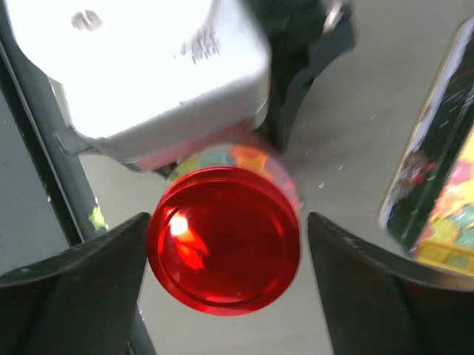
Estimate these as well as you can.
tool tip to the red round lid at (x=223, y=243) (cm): 3
